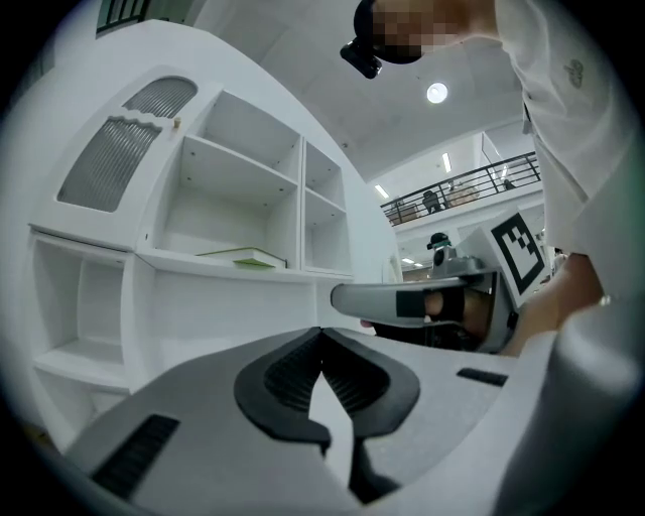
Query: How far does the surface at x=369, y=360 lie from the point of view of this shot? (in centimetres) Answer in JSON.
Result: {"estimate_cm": 6.5}
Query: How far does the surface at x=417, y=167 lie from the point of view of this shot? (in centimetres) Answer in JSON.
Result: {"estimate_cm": 403.8}
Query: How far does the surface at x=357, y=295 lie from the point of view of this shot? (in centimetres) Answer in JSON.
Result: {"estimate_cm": 10.1}
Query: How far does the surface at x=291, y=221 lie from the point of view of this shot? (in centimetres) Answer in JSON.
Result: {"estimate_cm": 50.4}
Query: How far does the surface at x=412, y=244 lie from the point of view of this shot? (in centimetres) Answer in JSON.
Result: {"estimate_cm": 407.2}
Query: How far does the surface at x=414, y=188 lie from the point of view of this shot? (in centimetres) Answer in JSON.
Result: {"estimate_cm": 449.0}
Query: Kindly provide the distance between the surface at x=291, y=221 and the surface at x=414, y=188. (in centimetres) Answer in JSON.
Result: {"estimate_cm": 557.5}
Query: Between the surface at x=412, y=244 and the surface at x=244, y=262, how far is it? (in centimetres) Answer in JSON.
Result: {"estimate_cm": 468.8}
